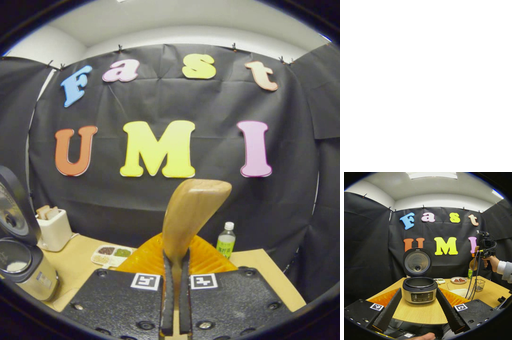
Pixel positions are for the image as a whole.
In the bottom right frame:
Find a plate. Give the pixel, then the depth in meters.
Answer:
[458,280], 0.785 meters

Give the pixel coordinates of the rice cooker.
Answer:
[419, 292]

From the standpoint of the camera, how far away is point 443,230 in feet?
3.476

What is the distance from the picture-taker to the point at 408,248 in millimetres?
1039

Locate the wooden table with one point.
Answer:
(422, 314)

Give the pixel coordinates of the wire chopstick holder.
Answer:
(479,285)

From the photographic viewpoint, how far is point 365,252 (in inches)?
25.59

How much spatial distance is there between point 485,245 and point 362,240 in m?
1.113

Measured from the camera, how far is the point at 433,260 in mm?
1030

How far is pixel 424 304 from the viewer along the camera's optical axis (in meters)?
0.363

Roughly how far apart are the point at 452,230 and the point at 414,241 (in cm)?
60.1

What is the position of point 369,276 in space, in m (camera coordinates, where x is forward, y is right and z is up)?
(0.659, -0.702, -0.282)

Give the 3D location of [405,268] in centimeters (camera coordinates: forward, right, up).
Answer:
(51.8, -16.2, -10.2)

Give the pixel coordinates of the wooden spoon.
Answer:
(474,263)

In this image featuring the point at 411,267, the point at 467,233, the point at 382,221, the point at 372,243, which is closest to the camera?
the point at 411,267

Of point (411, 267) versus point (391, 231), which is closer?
point (411, 267)

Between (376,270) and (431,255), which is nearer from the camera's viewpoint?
(431,255)

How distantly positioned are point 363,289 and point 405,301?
2.058 feet

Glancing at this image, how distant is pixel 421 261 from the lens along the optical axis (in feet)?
1.776

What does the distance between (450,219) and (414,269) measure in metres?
1.052

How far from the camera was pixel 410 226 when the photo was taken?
3.481 feet

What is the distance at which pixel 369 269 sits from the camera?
68.2 centimetres

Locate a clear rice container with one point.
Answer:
[460,290]
